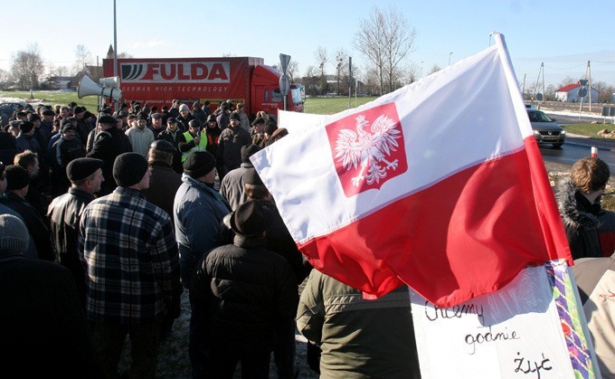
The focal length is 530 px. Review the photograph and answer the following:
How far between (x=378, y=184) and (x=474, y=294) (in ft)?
2.14

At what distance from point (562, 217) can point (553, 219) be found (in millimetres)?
1625

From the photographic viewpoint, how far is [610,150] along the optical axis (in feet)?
65.0

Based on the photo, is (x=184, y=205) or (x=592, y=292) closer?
(x=592, y=292)

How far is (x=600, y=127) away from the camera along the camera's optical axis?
1153 inches

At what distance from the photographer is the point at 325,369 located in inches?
116

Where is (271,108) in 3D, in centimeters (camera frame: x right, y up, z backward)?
(-162, 365, -2406)

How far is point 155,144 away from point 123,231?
85.8 inches

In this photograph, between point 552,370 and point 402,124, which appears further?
point 402,124

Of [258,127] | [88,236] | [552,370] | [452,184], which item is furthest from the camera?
[258,127]

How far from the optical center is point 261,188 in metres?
4.23

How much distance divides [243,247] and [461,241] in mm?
1484

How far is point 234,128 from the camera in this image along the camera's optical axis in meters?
9.60

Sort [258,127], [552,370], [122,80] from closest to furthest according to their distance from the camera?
[552,370] < [258,127] < [122,80]

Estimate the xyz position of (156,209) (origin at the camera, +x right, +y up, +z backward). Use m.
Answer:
(-1.06, -0.14, -3.72)

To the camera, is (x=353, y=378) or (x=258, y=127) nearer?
(x=353, y=378)

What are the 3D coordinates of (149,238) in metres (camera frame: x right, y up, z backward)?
(-1.09, -0.34, -3.66)

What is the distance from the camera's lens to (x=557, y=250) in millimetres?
2135

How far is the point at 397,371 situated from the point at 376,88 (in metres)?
43.7

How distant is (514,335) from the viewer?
214 cm

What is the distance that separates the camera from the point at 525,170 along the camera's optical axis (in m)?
2.35

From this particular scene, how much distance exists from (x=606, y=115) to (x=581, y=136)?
1524 cm

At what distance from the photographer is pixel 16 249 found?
251 cm
